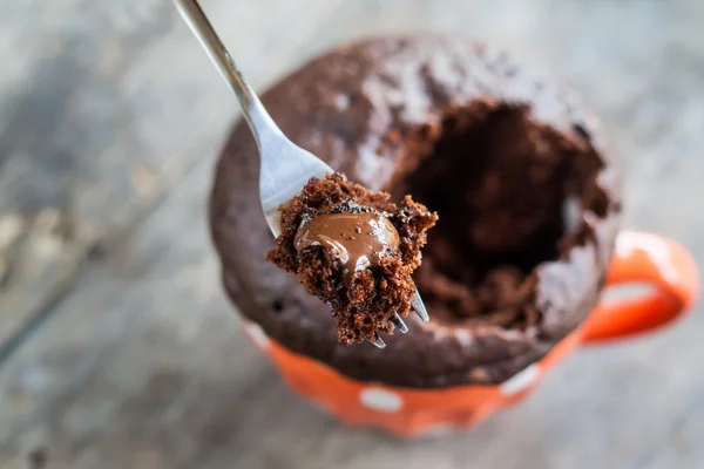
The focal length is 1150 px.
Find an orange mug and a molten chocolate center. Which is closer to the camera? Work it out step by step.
Orange mug: pixel (489, 400), depth ~ 26.6 cm
Molten chocolate center: pixel (350, 238), depth ~ 21.1 cm
Depths: 21.1 < 26.6
Closer: molten chocolate center
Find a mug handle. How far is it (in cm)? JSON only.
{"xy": [650, 271], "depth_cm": 26.4}
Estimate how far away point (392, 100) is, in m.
0.25
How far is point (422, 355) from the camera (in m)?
0.24
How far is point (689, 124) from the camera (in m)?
0.35
